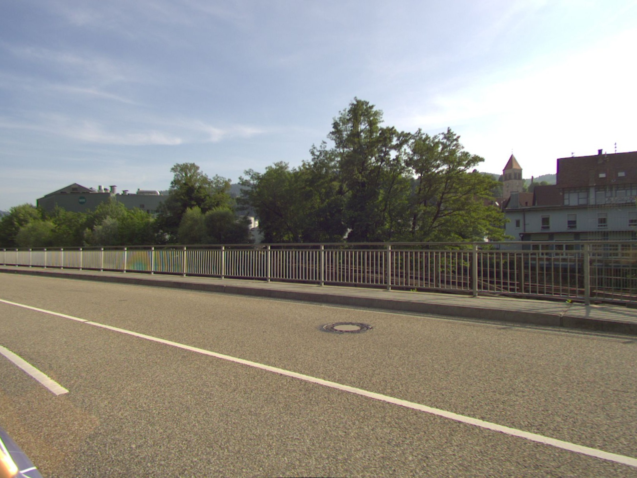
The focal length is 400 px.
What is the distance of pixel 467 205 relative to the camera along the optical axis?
115ft

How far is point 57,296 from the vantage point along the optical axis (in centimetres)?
1195

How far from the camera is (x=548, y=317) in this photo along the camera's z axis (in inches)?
265

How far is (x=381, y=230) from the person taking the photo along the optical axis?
37.7 metres

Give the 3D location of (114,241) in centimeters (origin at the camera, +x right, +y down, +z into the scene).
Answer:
(-3181, 45, 6114)

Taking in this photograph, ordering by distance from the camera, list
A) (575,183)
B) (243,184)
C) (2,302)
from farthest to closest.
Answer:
(575,183) > (243,184) > (2,302)

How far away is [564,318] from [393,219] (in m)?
34.3

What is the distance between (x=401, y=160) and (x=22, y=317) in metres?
44.2

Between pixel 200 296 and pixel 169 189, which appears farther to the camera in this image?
pixel 169 189

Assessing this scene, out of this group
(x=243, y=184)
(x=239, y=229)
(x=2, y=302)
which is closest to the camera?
(x=2, y=302)

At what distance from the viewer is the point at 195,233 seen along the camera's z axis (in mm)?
51893

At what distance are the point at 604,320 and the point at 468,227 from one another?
123 ft

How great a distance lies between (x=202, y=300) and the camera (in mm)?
10637

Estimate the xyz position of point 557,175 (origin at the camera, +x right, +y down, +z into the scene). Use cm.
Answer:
(3609, -927, 6071)

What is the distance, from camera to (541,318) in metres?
6.78

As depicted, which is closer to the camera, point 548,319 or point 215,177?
point 548,319

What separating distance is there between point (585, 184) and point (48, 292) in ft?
215

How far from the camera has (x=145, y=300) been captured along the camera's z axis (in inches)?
426

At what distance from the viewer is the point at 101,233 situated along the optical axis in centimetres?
6041

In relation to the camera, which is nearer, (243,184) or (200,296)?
(200,296)

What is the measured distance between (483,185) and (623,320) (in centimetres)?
3298

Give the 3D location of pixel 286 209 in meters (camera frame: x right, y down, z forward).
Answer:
(-4.50, -4.06, 55.68)

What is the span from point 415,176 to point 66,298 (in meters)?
38.6
